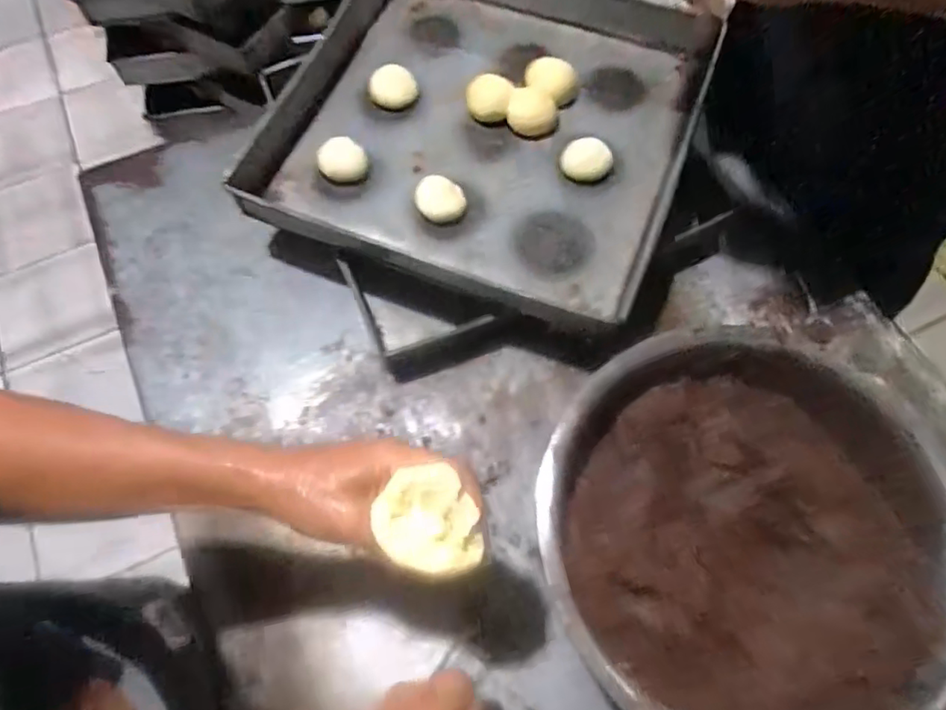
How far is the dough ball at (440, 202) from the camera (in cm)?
68.2
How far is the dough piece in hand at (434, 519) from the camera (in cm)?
37.0
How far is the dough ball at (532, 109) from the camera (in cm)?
72.4
